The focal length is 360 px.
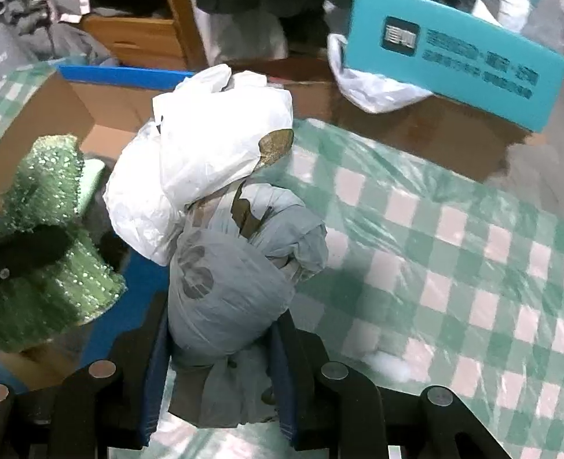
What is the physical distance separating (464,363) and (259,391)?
280mm

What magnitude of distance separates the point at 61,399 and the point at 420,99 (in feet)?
1.79

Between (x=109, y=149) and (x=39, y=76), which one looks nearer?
(x=109, y=149)

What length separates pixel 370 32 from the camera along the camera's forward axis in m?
0.44

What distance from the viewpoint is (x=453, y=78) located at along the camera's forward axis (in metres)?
0.45

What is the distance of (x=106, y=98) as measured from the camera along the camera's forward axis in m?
0.36

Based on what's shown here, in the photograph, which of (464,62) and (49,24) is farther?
(49,24)

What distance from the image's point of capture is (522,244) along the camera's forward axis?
324 millimetres

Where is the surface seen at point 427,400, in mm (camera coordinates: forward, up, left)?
(70, -38, -35)

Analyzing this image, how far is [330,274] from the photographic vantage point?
0.33 metres

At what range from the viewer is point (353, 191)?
354mm

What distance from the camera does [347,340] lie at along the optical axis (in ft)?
1.00

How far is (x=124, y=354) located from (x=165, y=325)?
0.058ft

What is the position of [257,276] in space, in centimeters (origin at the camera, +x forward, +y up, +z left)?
(9.4, -1.2, 0.6)

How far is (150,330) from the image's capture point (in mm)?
90

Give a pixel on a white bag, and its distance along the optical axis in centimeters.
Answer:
[209,152], 9.8 centimeters

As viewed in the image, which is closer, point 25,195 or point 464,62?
point 25,195

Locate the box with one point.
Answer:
(47, 117)

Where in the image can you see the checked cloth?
(464, 256)

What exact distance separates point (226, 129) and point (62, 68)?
35.7 cm

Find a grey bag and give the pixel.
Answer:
[227, 285]
